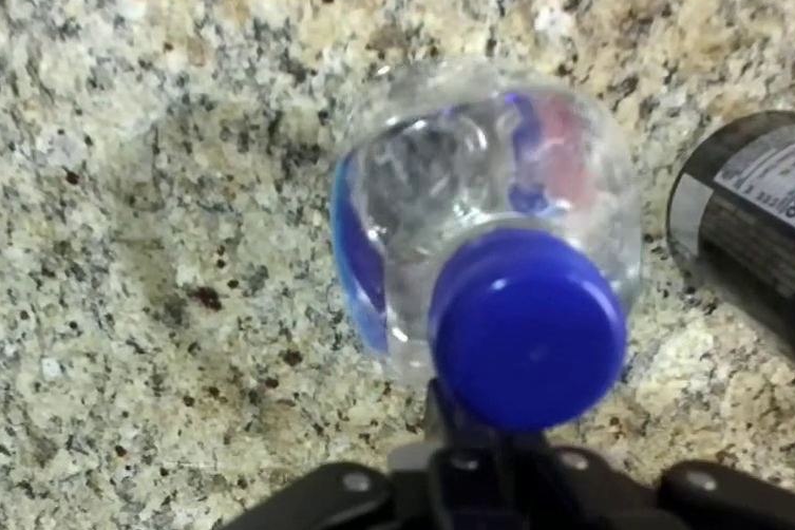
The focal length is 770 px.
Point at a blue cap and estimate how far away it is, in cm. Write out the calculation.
Location: (526, 310)
Edges: (456, 397), (590, 263)
Span in pixels = sqrt((590 - 456)^2 + (397 - 263)^2) = 190 px
Physical span ≈ 3.1 cm
Distance from the camera = focal length * physical span / span in pixels = 770 * 3.1 / 190 = 12.6 cm
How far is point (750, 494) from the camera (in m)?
0.116
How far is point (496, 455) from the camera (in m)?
0.137
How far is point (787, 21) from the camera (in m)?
0.259
